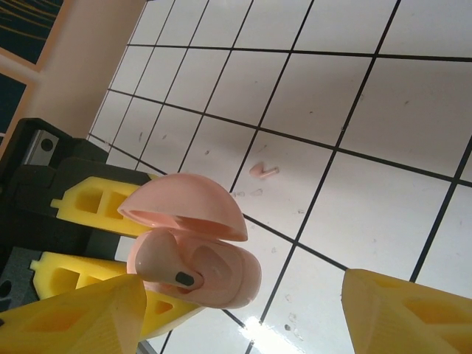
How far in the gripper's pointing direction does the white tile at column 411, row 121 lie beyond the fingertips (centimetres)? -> 18.0
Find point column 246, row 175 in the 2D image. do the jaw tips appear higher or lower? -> lower
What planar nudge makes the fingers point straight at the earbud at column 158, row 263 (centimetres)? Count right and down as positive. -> [-2.7, -0.6]
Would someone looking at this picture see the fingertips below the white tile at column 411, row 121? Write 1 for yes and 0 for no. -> 1
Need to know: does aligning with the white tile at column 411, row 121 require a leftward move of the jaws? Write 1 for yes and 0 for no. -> 0
